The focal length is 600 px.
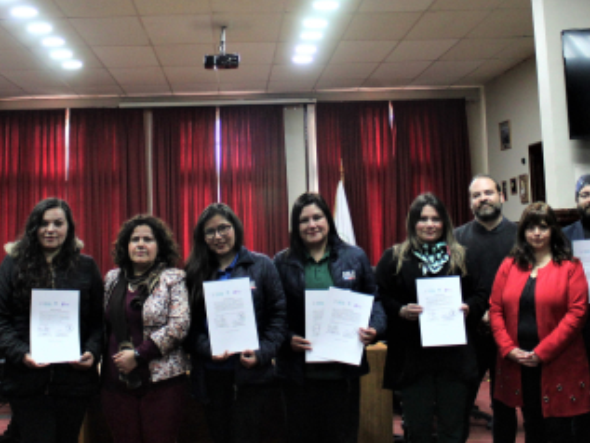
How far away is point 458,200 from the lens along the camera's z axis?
26.7ft

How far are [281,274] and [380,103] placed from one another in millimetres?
5914

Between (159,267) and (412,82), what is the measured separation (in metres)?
5.95

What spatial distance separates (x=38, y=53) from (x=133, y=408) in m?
4.72

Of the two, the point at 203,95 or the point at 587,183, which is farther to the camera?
the point at 203,95

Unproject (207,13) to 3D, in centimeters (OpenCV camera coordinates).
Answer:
(-75, -178, 513)

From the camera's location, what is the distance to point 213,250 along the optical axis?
270cm

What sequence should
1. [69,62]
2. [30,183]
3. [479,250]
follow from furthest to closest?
[30,183]
[69,62]
[479,250]

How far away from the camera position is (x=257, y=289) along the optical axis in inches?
102

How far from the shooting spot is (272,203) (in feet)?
26.2

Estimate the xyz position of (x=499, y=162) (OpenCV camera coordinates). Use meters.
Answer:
(2.63, -0.75, 7.71)

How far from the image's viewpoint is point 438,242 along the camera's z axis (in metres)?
2.73

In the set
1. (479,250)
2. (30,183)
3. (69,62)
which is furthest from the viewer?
(30,183)

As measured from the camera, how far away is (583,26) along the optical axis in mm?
3783

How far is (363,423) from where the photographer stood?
3398 millimetres

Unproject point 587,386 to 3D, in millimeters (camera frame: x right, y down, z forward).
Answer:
(1240, 699, 2563)

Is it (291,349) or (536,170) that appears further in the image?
(536,170)

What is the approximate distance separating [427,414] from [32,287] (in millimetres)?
1751

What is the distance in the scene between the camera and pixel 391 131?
8146 millimetres

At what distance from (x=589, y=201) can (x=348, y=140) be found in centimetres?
514

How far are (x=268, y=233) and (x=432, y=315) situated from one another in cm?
550

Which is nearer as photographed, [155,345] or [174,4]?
[155,345]

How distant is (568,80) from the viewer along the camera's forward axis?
3.67 m
